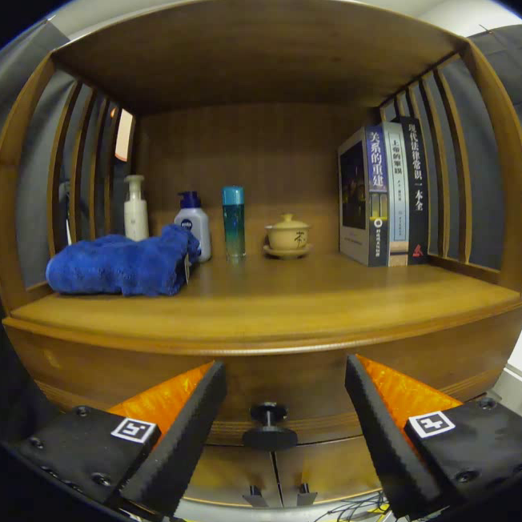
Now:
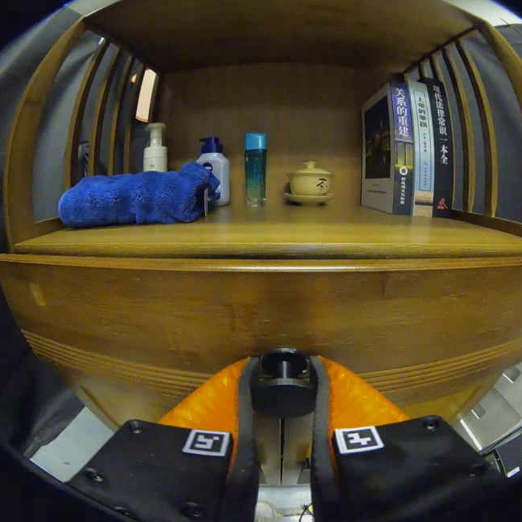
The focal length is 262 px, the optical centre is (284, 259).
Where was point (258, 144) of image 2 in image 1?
[235, 199]
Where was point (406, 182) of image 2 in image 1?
[381, 234]
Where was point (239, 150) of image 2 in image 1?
[218, 202]
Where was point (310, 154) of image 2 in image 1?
[287, 202]
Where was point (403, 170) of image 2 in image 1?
[378, 222]
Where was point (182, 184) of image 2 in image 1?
[163, 261]
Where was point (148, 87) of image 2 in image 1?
[125, 128]
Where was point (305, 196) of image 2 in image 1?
[284, 251]
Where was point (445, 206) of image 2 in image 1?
[421, 253]
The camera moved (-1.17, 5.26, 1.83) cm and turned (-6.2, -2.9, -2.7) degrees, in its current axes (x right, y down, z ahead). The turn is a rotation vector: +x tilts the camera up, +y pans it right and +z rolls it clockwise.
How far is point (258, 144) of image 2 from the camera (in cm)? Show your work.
Match in image 1: (235, 199)
Lens distortion: too large to triangulate
Estimated depth ≈ 40.3 cm
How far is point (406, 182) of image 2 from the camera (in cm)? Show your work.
Match in image 1: (381, 234)
Lens distortion: too large to triangulate
Estimated depth ≈ 34.2 cm
